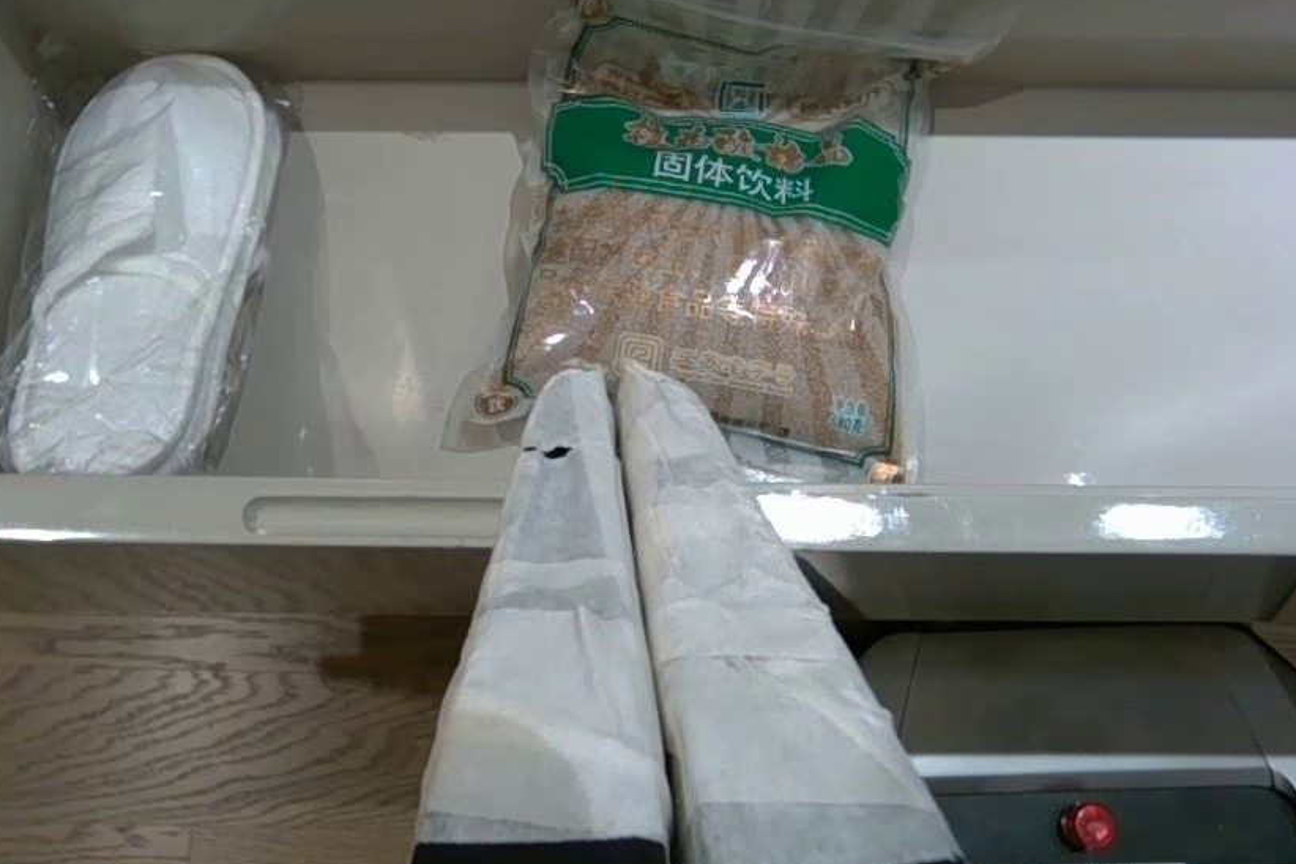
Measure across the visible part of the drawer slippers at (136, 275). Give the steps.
Real size ≈ 11.0 cm
Endpoints: (41, 244), (253, 315)
Size in the image = √((253 - 41)² + (315 - 244)²) = 224 px
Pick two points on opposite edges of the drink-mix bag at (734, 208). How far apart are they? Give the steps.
Real size ≈ 18.8 cm
Endpoints: (537, 163), (891, 244)
Size in the image = √((891 - 537)² + (244 - 163)²) = 363 px
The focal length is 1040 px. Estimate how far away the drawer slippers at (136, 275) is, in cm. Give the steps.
Depth = focal length × real size / size in the image = 1040 × 11.0 / 224 = 51.1 cm
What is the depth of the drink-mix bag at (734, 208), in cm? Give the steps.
Depth = focal length × real size / size in the image = 1040 × 18.8 / 363 = 53.9 cm
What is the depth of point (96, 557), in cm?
35.2
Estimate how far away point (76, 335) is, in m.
0.457
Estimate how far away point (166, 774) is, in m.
0.869
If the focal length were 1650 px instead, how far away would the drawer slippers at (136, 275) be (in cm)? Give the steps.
Depth = focal length × real size / size in the image = 1650 × 11.0 / 224 = 81.0 cm
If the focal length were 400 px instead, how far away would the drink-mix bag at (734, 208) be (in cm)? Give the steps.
Depth = focal length × real size / size in the image = 400 × 18.8 / 363 = 20.7 cm
